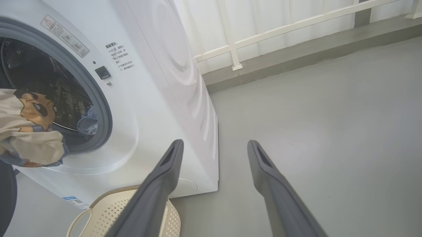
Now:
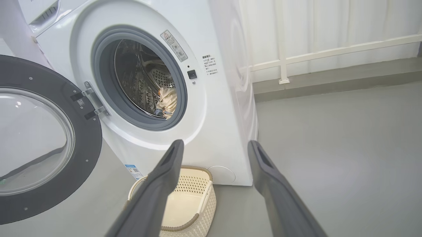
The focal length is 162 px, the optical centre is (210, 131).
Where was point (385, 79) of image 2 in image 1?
[330, 52]
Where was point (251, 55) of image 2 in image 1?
[199, 43]
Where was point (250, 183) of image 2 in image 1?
[215, 188]
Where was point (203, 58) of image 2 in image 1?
[107, 47]
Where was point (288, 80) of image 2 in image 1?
[241, 65]
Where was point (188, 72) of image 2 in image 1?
[97, 70]
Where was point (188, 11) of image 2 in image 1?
out of view
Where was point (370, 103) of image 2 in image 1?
[320, 77]
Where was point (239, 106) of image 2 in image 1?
[181, 105]
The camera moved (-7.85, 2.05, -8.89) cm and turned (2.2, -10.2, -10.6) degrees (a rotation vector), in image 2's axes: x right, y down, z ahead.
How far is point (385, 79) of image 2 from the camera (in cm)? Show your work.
Same point in image 1: (330, 52)
Lens distortion: too large to triangulate
Depth by eye ≈ 91.5 cm
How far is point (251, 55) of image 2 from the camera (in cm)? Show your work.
Same point in image 1: (199, 43)
Lens distortion: small
With the camera's turn undone = (199, 43) rotated by (-2.2, 10.2, 10.6) degrees = (243, 52)
Parallax in x = 243 - 251 = -8 px, too small to triangulate
Depth by eye ≈ 119.9 cm
